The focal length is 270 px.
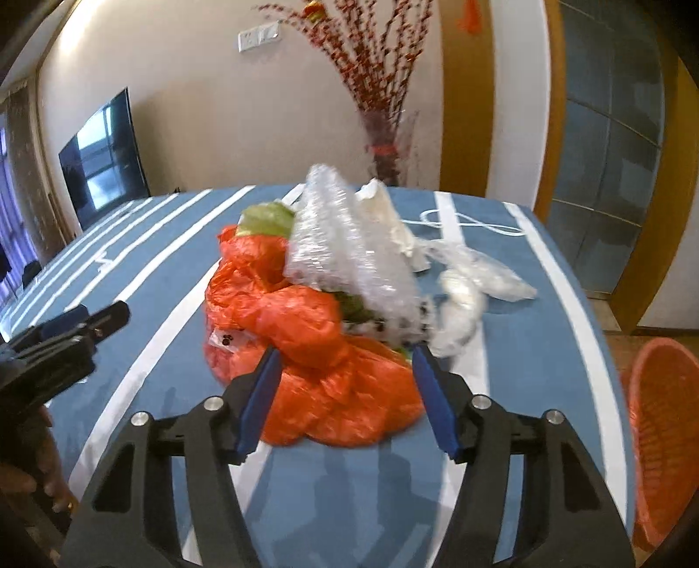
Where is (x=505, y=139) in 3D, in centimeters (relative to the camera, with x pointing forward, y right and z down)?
(65.2, 50.1, -46.5)

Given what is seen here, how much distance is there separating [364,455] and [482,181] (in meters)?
0.873

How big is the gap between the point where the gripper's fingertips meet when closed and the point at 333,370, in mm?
23

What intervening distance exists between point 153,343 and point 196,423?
202 millimetres

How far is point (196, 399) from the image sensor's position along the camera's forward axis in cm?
16.3

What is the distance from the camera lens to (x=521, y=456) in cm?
11.6

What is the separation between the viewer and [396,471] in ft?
0.410

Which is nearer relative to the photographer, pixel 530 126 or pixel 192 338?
pixel 192 338

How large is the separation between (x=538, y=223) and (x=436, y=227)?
0.199 meters

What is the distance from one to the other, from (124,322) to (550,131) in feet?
3.429

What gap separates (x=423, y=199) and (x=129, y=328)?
456 mm

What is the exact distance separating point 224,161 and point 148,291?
0.884m

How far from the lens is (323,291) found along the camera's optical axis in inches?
6.20

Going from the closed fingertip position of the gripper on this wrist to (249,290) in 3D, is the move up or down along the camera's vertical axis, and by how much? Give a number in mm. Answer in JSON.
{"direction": "up", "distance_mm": 33}

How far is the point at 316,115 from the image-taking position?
0.763 m

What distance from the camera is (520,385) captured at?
0.157m

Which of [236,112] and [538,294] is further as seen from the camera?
[236,112]

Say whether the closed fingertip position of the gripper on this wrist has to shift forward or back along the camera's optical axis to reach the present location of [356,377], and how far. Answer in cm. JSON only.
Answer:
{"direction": "forward", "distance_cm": 1.9}

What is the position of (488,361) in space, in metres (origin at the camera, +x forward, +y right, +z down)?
(0.178, 0.107, 0.058)

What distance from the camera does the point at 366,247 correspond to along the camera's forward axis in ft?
0.454

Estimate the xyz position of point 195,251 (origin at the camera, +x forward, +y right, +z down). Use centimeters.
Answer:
(33.0, -21.3, -4.7)

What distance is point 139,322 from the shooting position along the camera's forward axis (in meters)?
0.226

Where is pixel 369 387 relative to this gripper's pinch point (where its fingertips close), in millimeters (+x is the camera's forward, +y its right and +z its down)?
(17, 11, 22)

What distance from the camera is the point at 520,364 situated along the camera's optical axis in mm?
171

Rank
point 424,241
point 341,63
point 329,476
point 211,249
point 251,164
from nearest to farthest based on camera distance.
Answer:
point 329,476 < point 424,241 < point 211,249 < point 341,63 < point 251,164

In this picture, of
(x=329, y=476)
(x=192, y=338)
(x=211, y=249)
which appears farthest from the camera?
(x=211, y=249)
